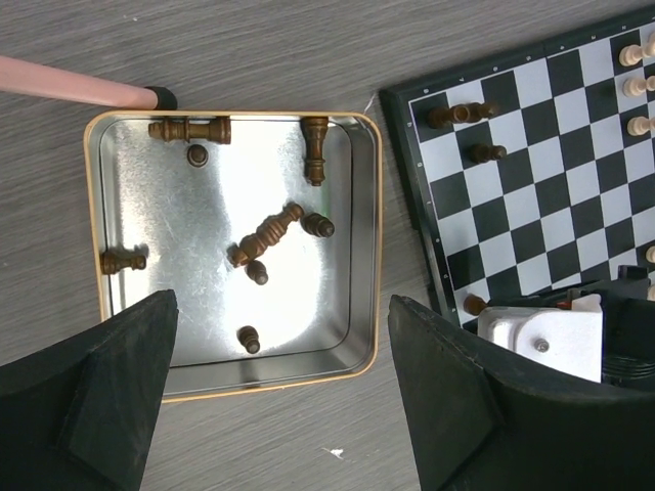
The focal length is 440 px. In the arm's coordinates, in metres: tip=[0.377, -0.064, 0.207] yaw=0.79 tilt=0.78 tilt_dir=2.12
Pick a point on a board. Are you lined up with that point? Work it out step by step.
Board: at (533, 220)
Spot straight below the gripper: (225, 241)
Gap right in the picture ≈ 0.263 m
Gap up in the picture ≈ 0.013 m
Picture right, in the arm's axes = (cos(yaw), sin(yaw)) = (cos(0.79), sin(0.79)) = (0.704, 0.710)
Picture up, in the arm's axes = (-sin(yaw), cos(yaw)) = (-0.710, 0.704)
Move = gap right × picture right + gap up × picture up = 0.263 × (0.704, 0.710) + 0.013 × (-0.710, 0.704) = (0.176, 0.196) m
Target = tip + move = (0.377, -0.064) + (0.176, 0.196) = (0.553, 0.132) m
Length of the move = √(0.176² + 0.196²) = 0.263 m
Lined up (within 0.02 m)? 0.263 ≥ 0.02, so no
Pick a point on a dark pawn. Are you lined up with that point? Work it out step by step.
Dark pawn: at (482, 152)
Spot straight below the gripper: (225, 241)
Gap right in the picture ≈ 0.199 m
Gap up in the picture ≈ 0.068 m
Picture right, in the arm's axes = (cos(yaw), sin(yaw)) = (cos(0.79), sin(0.79)) = (0.704, 0.710)
Picture up, in the arm's axes = (-sin(yaw), cos(yaw)) = (-0.710, 0.704)
Move = gap right × picture right + gap up × picture up = 0.199 × (0.704, 0.710) + 0.068 × (-0.710, 0.704) = (0.092, 0.189) m
Target = tip + move = (0.377, -0.064) + (0.092, 0.189) = (0.469, 0.125) m
Length of the move = √(0.092² + 0.189²) = 0.210 m
Lined up (within 0.02 m)? 0.210 ≥ 0.02, so no
